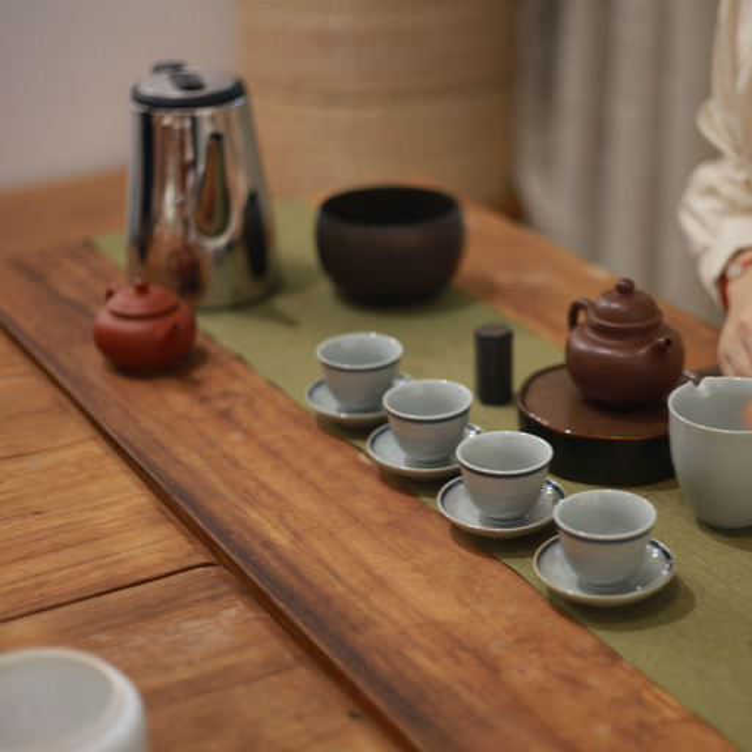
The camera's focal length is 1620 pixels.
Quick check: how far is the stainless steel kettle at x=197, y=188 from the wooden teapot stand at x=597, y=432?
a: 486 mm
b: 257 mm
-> a
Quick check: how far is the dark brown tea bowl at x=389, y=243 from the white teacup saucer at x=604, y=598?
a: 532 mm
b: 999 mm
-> a
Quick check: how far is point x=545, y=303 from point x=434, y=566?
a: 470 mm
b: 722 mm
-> a
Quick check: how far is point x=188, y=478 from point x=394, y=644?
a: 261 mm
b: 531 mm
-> a
